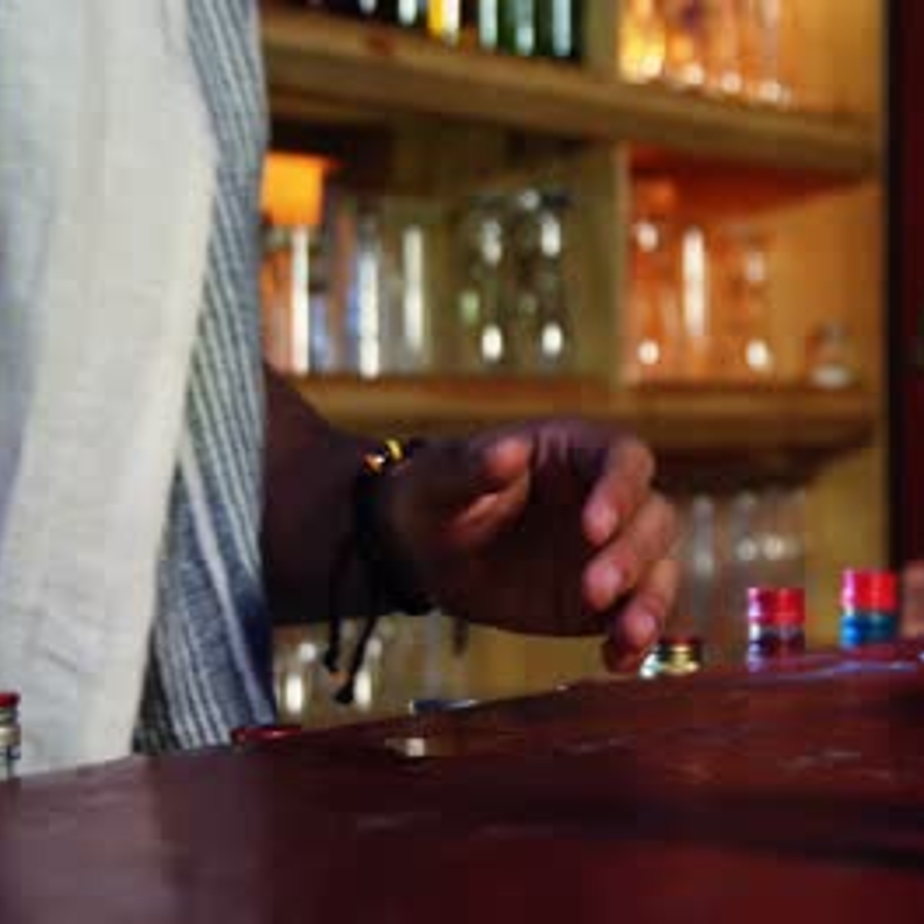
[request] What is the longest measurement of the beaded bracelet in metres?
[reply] 0.09 meters
